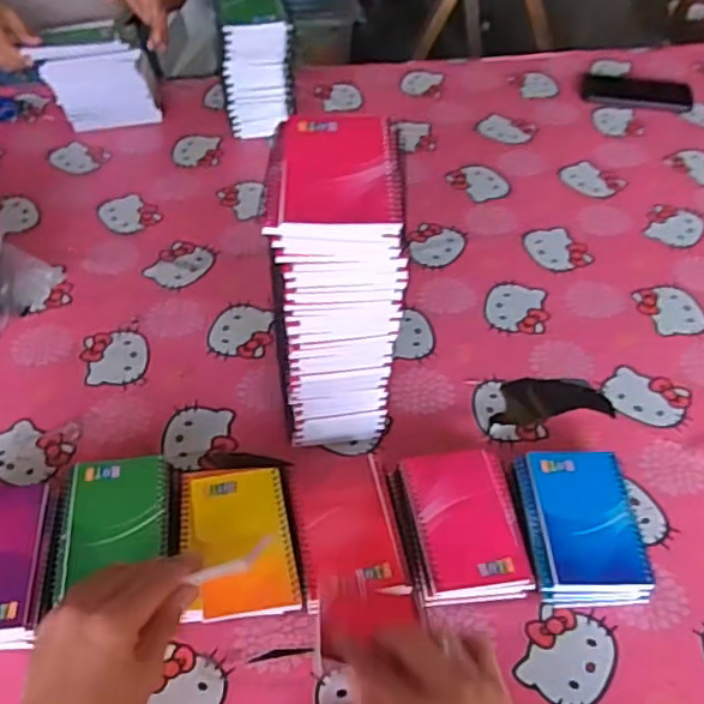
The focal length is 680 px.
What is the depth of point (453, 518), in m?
0.591
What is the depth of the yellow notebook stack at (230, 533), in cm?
59.6
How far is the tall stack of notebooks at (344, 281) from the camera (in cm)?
60.1
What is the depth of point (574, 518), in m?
0.592
